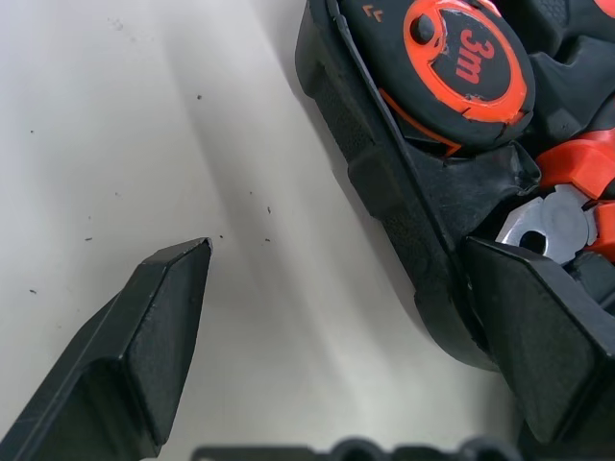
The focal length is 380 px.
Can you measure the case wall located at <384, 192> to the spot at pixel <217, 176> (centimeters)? 4.7 centimeters
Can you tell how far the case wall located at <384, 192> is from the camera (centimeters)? 10.3 centimeters
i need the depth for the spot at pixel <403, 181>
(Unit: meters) 0.095 meters
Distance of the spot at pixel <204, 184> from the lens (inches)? 4.2 inches
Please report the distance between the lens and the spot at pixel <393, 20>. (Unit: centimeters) 9.7 centimeters
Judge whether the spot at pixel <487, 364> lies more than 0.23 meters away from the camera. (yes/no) no
